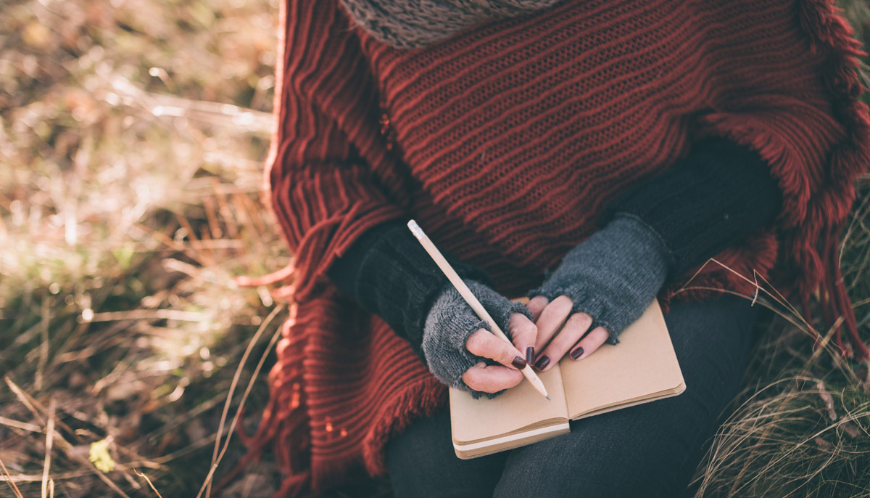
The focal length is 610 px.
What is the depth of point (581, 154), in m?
0.534
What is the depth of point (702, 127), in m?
0.551
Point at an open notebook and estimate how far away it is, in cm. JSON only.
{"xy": [571, 392], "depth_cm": 46.5}
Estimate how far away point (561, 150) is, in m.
0.533
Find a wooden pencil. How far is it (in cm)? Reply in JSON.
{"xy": [470, 300], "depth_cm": 45.9}
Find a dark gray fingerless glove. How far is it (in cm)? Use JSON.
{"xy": [610, 274], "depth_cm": 48.0}
